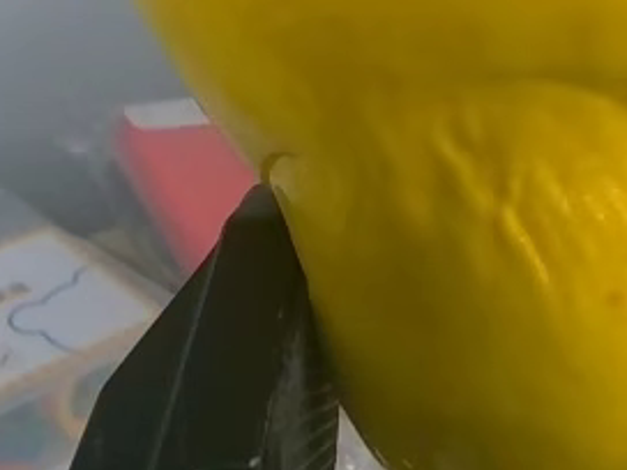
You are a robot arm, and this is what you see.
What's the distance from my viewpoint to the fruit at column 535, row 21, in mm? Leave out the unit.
53
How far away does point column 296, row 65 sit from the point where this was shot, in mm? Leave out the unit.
59
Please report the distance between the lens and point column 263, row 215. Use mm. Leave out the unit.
79
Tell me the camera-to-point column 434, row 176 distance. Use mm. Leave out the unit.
60
